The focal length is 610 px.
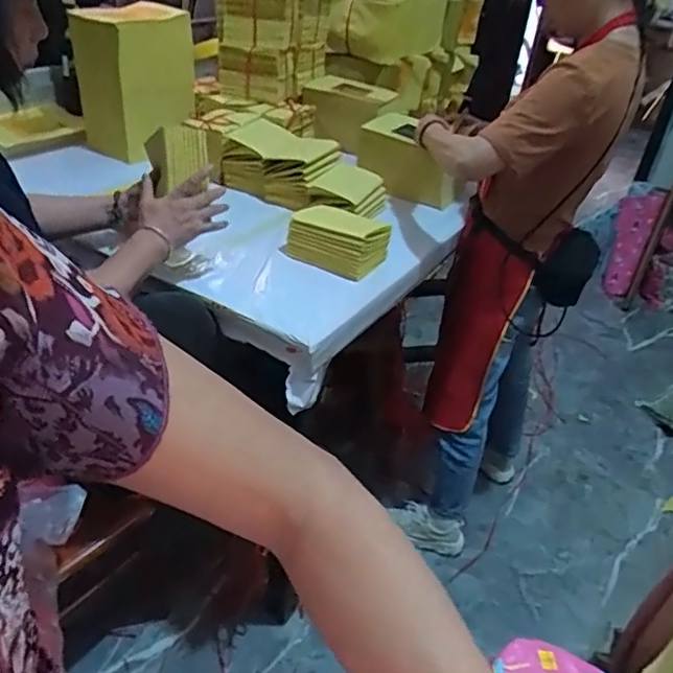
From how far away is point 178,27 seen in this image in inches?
60.85

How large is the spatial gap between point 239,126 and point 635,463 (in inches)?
59.84

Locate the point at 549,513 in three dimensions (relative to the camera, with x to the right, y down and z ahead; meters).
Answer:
(0.627, 0.522, 1.797)

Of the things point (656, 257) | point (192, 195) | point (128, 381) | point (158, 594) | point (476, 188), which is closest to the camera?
point (128, 381)

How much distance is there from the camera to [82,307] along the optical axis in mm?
237

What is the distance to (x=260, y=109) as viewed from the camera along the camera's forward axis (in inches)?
62.52

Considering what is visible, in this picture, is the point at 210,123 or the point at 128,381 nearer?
the point at 128,381

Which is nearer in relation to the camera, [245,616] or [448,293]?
[245,616]

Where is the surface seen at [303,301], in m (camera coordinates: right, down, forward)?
(-0.065, -0.070, 1.210)

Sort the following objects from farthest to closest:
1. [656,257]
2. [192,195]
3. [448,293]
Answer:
1. [656,257]
2. [448,293]
3. [192,195]

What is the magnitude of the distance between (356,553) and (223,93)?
60.60 inches

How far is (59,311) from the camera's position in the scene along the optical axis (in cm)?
22.7

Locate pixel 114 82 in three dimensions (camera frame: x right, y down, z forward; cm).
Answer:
(-52.5, -60.2, 144.1)

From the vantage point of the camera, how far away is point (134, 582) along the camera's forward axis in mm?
1472

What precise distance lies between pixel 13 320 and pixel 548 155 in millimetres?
1038

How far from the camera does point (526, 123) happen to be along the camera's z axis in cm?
104.6

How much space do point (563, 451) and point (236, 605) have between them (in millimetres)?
1135

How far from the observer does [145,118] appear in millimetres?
1476

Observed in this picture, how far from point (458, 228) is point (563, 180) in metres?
0.29

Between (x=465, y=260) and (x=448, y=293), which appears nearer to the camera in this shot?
(x=465, y=260)

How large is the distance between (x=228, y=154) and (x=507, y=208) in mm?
631

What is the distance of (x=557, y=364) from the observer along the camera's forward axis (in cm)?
252.5

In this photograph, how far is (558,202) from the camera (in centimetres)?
115.0
